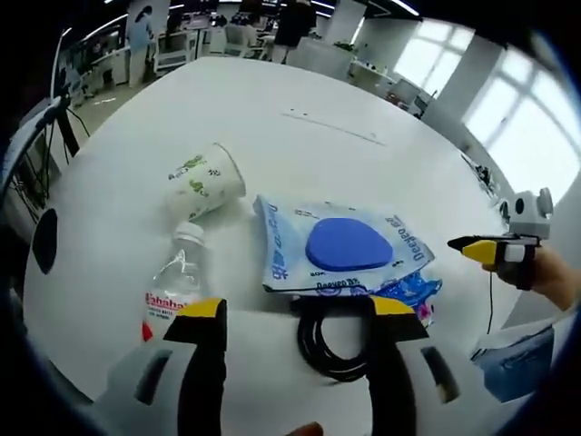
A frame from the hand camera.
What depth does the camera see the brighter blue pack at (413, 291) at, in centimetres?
The brighter blue pack at (413, 291) sits about 20.2 centimetres away.
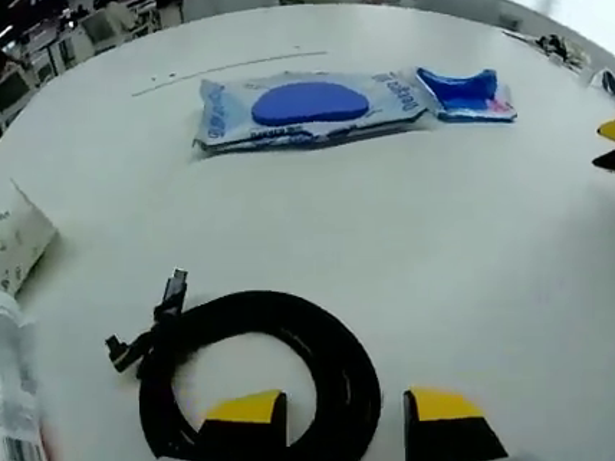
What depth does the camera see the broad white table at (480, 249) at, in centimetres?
The broad white table at (480, 249) sits about 17.2 centimetres away.
